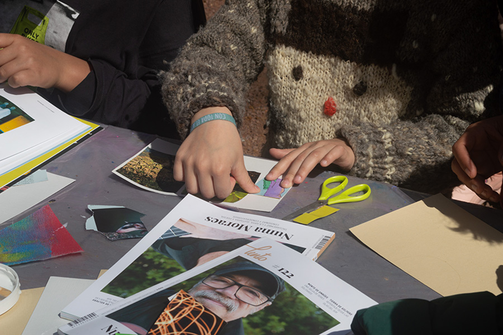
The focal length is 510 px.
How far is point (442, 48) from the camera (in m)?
0.659
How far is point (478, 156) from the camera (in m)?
0.575
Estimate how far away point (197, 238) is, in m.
0.502
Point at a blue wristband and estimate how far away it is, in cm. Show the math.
Pixel: (212, 119)
Edge pixels: (190, 125), (231, 116)
Apparent span = √((231 − 190)² + (125 − 116)²) = 42 px
Real span ≈ 5.3 cm
Distance = focal length × real span ÷ apparent span = 510 × 5.3 ÷ 42 = 64.4 cm
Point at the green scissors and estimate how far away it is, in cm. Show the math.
Pixel: (334, 199)
Edge pixels: (283, 218), (365, 183)
Apparent span = √((365 − 283)² + (218 − 183)²) = 89 px
Real span ≈ 10.3 cm
Distance = focal length × real span ÷ apparent span = 510 × 10.3 ÷ 89 = 59.0 cm
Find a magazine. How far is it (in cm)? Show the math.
Pixel: (190, 250)
Edge pixels: (61, 312), (331, 232)
Apparent span = √((331 − 61)² + (312 − 232)²) = 282 px
Real span ≈ 27.6 cm
Distance = focal length × real span ÷ apparent span = 510 × 27.6 ÷ 282 = 49.9 cm
